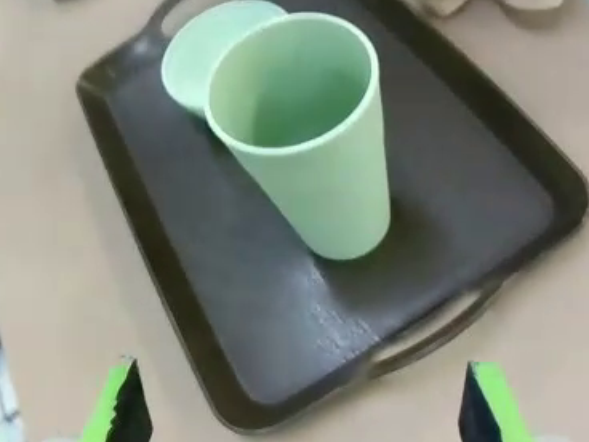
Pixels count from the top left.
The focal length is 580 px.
Is the surface at column 495, row 335 in front of the surface at column 378, row 48, as seen from the camera? Return a boolean.
true
Find the distance between the surface at column 344, row 157 and the camera. Report lengths in mm. Reply in plain English.
Around 273 mm.
The surface at column 48, row 311 and the surface at column 511, row 207: which of them is farther from the lens? Reply in plain English.
Probably the surface at column 48, row 311.
is the surface at column 584, row 293 closer than 700 mm to the camera
Return a boolean.
true
Please compute the straight-line distance between the surface at column 495, row 335 and the surface at column 584, row 293. Report lengths in mm. Reply in plain English.
~67 mm
distance from camera to the surface at column 402, row 377? Report lengths in mm. Reply in plain English.
The surface at column 402, row 377 sits about 358 mm away.
